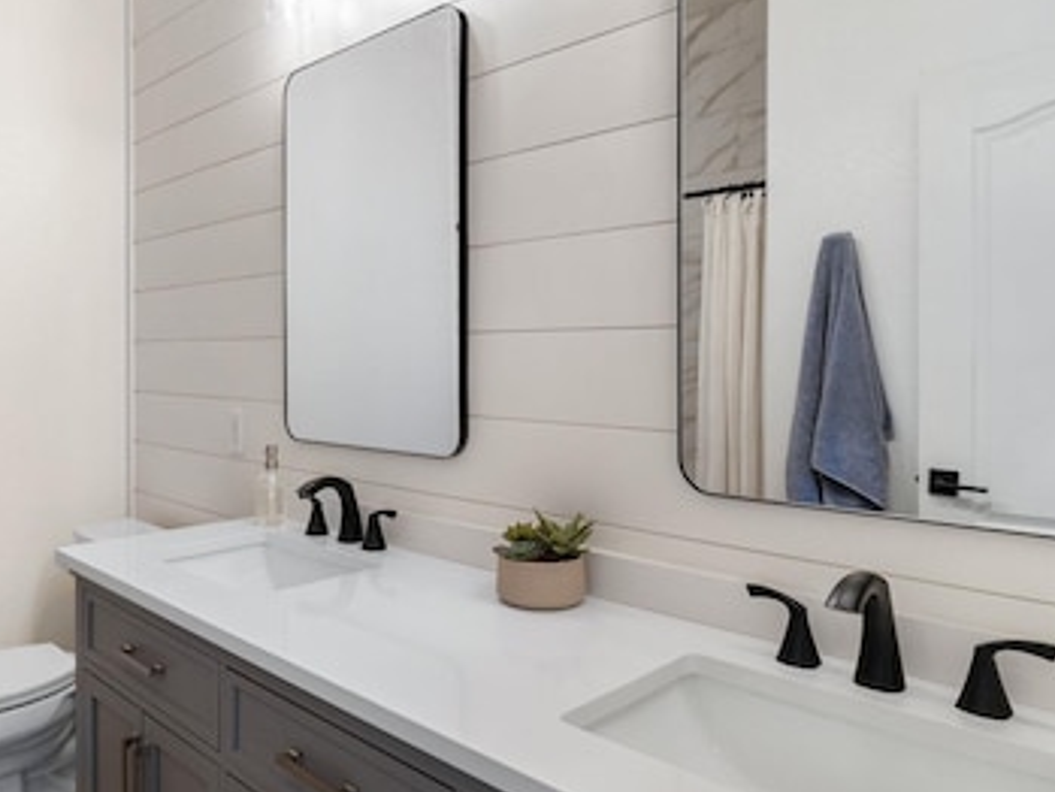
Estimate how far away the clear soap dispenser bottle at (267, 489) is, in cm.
209.8
